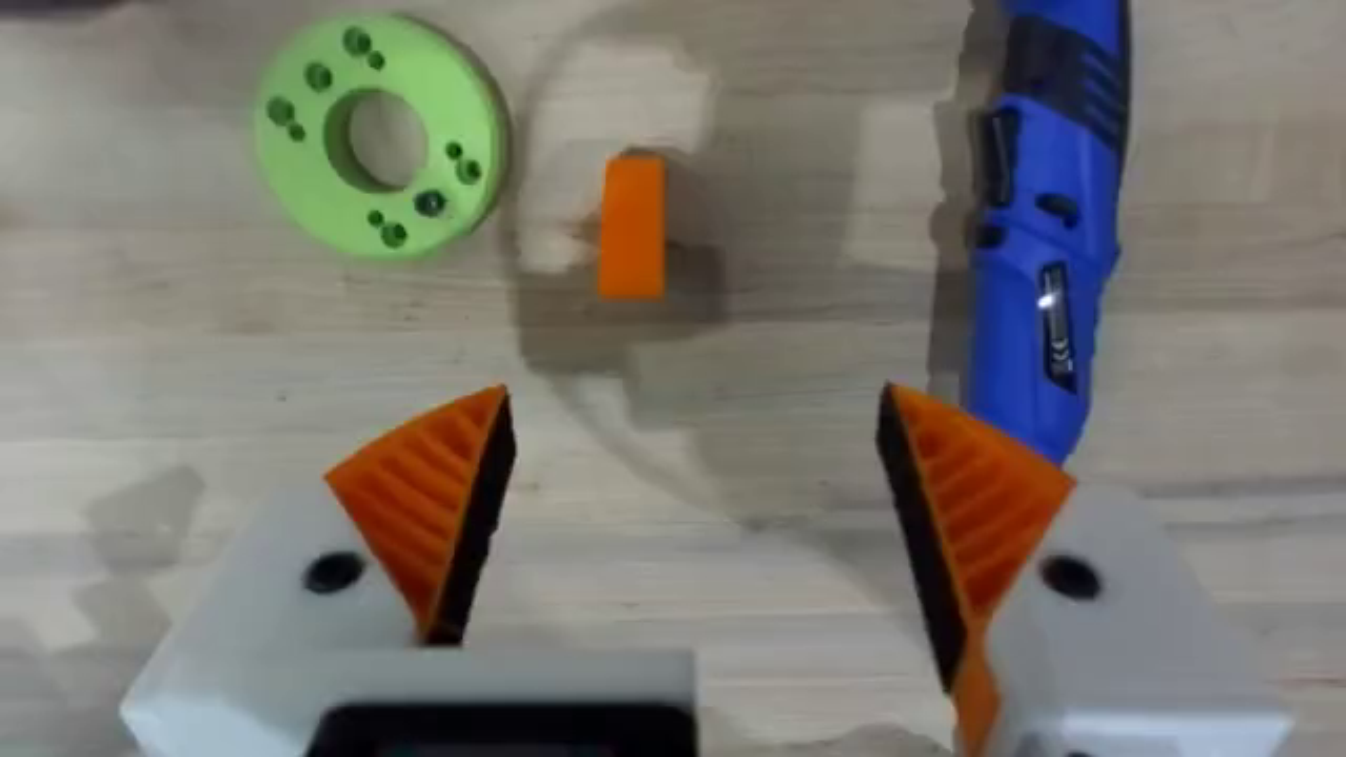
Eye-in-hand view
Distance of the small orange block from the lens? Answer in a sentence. From where the picture was taken, the small orange block is about 240 millimetres away.
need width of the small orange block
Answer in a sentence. The real width of the small orange block is roughly 20 millimetres.
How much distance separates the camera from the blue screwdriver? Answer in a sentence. Judging by eye, the blue screwdriver is 277 millimetres from the camera.
